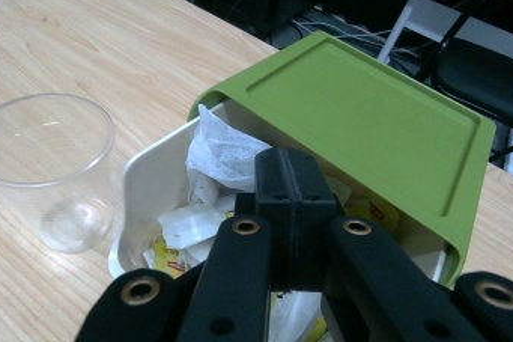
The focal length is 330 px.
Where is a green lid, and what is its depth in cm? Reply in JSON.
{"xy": [394, 134], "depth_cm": 18.6}
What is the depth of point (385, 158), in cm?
16.9
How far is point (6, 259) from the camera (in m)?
0.217
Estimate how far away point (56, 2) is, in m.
0.450
